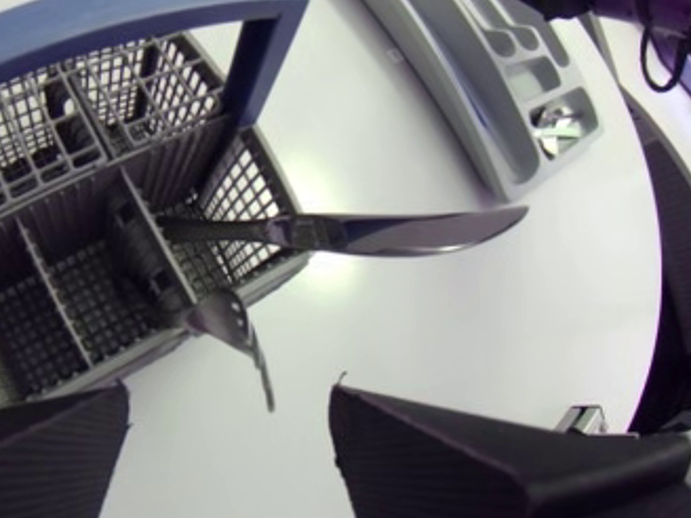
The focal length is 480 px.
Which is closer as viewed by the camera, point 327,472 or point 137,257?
point 137,257

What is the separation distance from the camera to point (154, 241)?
19.6cm

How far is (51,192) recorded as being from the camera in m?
0.166

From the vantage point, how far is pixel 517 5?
554 mm

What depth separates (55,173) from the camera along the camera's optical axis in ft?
0.563

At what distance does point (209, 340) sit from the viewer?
29.4 centimetres

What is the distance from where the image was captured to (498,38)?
0.487 meters

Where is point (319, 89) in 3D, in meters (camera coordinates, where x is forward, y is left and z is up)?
(0.384, 0.017, 0.142)

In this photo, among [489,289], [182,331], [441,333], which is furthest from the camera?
[489,289]

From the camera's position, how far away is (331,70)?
39.7 cm

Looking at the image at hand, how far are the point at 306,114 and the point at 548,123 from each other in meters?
0.325

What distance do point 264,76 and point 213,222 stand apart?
86 mm

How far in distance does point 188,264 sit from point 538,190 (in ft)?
1.253

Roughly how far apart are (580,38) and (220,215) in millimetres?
730

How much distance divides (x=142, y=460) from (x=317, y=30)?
1.245ft

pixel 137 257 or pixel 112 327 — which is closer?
pixel 137 257

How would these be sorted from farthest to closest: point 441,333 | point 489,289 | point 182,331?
point 489,289 → point 441,333 → point 182,331

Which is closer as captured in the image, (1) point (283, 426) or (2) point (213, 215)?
(2) point (213, 215)

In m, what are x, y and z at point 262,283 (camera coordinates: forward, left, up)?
(0.200, 0.035, -0.010)

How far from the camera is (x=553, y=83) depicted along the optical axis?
0.524 meters

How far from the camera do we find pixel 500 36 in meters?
0.484

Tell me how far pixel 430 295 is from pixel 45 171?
0.299 metres

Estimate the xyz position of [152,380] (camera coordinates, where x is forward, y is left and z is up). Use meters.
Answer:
(0.271, 0.117, -0.076)
